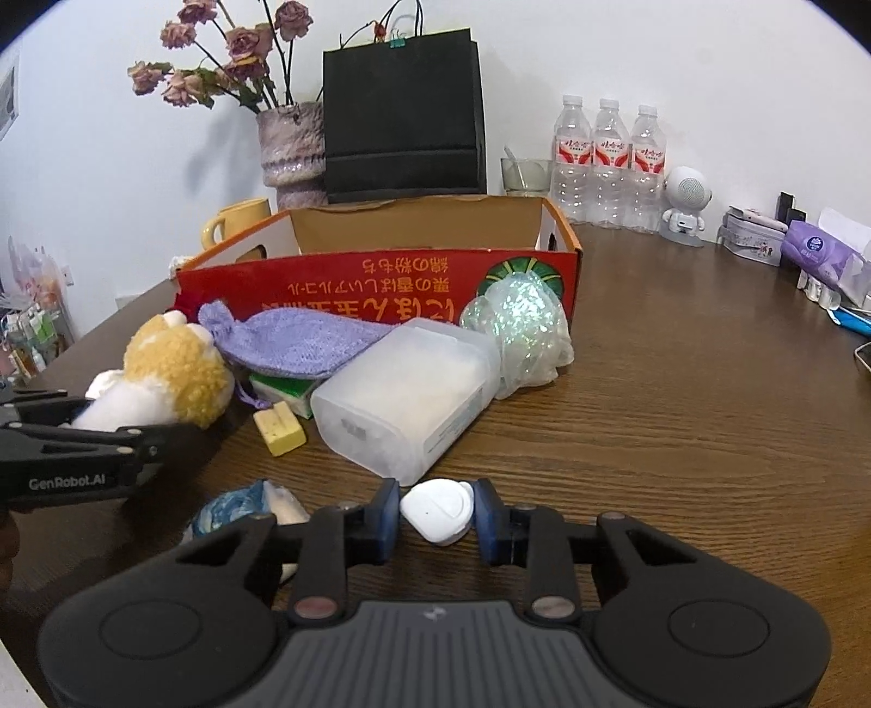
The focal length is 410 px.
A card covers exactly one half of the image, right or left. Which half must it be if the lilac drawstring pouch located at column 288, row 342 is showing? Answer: Right.
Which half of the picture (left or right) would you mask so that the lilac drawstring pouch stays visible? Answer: Right.
